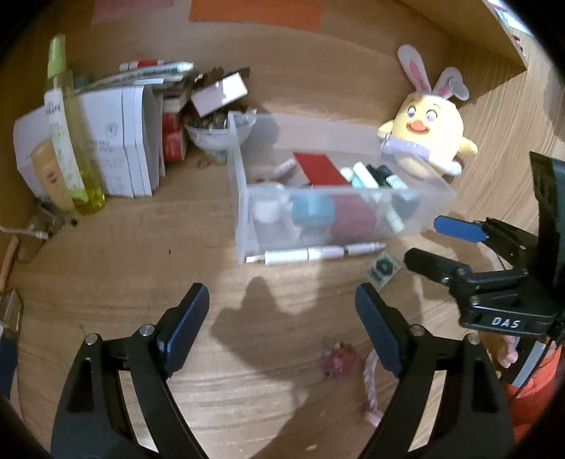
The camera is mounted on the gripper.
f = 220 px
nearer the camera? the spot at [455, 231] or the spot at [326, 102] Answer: The spot at [455, 231].
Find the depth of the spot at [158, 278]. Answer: 160 mm.
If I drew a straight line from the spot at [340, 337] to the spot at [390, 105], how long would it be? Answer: 460 mm.
